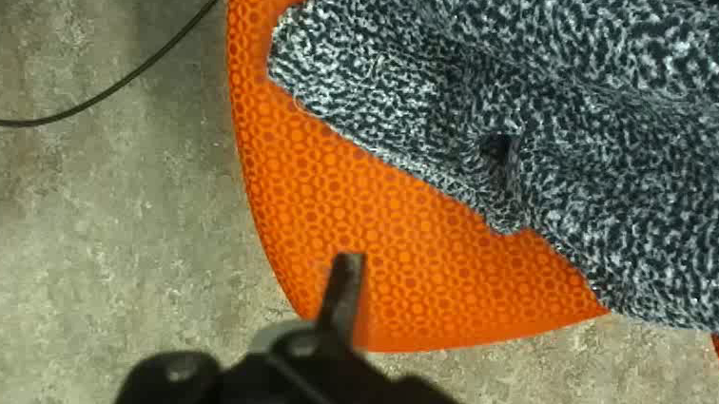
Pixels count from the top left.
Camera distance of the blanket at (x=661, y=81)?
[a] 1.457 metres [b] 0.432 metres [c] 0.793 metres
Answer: b
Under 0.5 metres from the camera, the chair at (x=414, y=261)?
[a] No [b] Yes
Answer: a
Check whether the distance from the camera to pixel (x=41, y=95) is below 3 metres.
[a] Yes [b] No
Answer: a
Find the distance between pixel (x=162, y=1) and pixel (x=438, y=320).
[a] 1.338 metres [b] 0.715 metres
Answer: b
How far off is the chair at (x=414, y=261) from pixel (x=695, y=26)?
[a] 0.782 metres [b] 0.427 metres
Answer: b
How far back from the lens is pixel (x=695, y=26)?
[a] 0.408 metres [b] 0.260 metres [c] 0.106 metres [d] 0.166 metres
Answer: a
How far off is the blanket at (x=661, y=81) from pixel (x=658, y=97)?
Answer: 0.018 metres
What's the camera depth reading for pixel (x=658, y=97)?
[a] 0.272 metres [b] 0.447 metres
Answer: b
